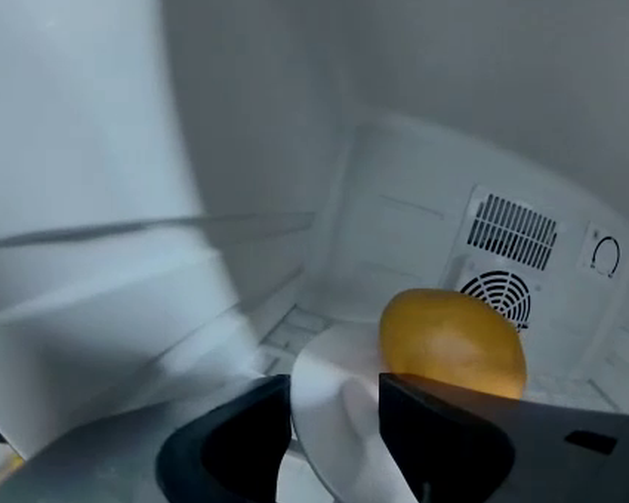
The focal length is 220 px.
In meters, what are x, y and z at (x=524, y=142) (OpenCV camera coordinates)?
(0.164, -0.091, 0.125)

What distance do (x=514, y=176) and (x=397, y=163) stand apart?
101 mm

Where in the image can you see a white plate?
(333,444)

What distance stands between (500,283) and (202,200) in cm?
21.6

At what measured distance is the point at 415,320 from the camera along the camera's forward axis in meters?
0.098

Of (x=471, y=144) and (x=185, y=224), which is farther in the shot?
(x=471, y=144)

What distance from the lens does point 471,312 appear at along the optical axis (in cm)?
9.1

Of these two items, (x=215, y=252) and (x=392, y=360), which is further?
(x=392, y=360)

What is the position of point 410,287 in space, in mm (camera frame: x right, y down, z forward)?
(83, 31, 180)

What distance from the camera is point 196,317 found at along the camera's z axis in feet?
0.237

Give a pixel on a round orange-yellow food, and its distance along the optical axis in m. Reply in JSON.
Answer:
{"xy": [452, 341], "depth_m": 0.087}

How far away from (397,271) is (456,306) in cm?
8.8

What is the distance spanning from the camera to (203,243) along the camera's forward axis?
2.67 inches

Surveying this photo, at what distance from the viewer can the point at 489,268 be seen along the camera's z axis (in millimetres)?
156

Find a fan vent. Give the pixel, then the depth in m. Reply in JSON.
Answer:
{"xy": [496, 293], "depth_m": 0.154}

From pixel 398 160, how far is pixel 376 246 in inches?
2.88

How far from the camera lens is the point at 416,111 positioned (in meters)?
0.151

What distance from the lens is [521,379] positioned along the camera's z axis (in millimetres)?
74

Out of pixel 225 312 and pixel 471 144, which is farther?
pixel 471 144

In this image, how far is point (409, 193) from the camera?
0.555ft
